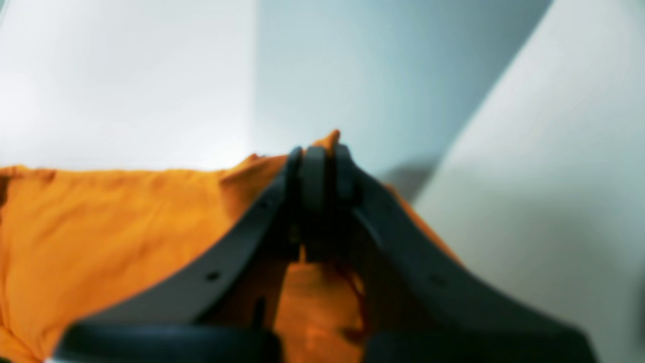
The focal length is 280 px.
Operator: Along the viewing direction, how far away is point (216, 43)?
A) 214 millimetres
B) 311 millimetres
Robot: A) 214 millimetres
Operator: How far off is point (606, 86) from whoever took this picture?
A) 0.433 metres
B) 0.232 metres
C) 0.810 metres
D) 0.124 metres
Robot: D) 0.124 metres
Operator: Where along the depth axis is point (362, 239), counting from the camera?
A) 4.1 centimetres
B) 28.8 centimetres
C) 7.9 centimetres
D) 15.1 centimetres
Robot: C) 7.9 centimetres
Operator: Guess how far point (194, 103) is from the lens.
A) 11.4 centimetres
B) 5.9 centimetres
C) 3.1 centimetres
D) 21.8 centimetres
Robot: D) 21.8 centimetres
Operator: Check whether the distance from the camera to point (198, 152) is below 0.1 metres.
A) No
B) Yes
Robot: A) No
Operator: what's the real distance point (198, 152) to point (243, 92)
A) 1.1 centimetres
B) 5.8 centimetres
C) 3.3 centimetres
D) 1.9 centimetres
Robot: B) 5.8 centimetres
